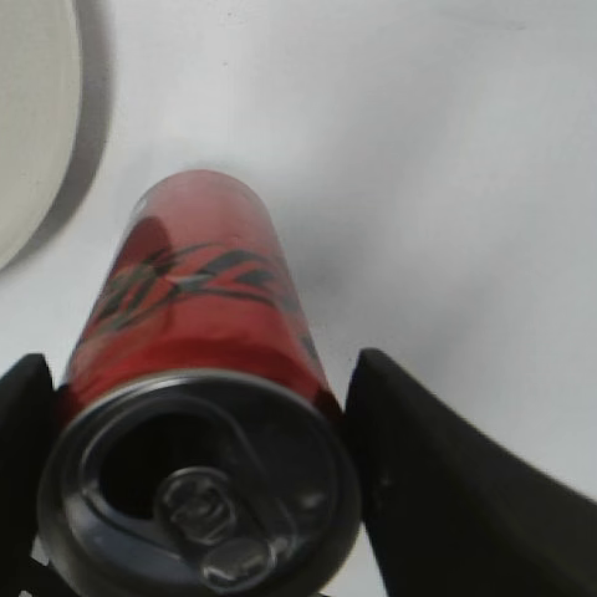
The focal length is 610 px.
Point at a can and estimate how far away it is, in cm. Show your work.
Pixel: (198, 478)
Edges: (66, 383), (326, 383)
Apparent size = 326 - 66 = 260 px
Physical size ≈ 4.5 cm
Distance = focal length · physical size / apparent size = 610 · 4.5 / 260 = 10.6 cm
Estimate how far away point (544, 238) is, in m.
0.263
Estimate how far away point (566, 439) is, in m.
0.300
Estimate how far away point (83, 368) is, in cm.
10.8
